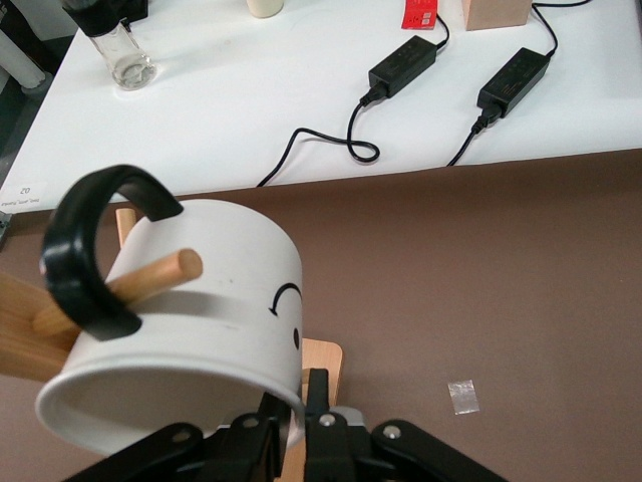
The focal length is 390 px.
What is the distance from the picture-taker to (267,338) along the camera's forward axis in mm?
132

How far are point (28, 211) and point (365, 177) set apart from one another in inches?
20.73

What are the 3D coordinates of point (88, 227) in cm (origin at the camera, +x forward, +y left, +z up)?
(10.2, 6.2, 0.5)

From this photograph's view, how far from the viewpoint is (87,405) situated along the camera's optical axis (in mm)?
153

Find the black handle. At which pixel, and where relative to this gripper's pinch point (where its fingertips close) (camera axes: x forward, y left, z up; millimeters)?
(85, 252), offset (-65, 51, 60)

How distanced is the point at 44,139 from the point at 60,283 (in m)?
0.749

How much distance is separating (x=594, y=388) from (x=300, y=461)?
29.0 cm

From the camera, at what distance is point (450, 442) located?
36.7 centimetres

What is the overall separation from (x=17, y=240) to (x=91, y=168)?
15.2 centimetres

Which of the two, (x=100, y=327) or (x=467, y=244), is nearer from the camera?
(x=100, y=327)

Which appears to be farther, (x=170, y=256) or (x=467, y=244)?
(x=467, y=244)

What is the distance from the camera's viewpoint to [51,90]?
0.747 metres

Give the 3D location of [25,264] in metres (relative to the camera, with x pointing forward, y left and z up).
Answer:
(0.554, 0.429, -0.028)

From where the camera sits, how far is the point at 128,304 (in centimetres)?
11.9

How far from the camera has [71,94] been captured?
731 mm

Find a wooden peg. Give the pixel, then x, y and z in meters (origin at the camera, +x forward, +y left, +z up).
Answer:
[154, 278], at (0.113, 0.049, -0.010)

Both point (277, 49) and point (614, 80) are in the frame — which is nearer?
point (614, 80)

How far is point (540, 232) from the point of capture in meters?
0.454

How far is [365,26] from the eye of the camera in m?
0.686
